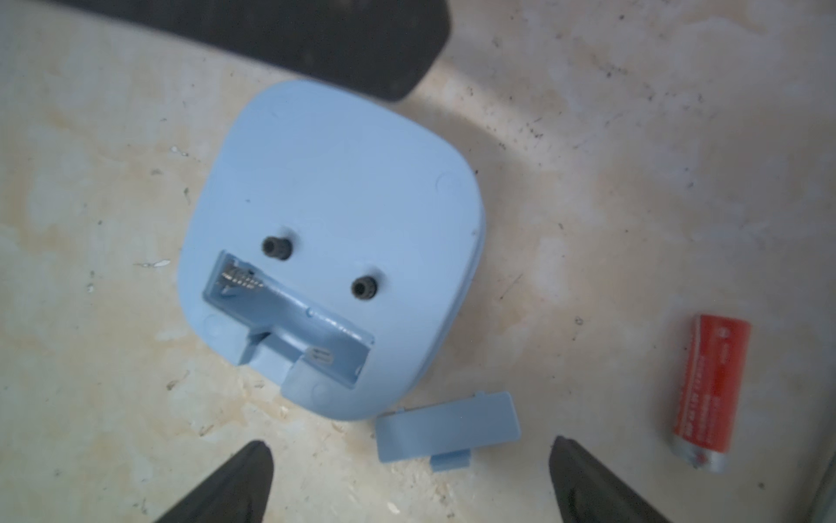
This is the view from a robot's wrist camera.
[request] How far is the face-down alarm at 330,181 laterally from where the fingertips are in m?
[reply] 0.026 left
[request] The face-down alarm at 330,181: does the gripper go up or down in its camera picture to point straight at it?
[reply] up
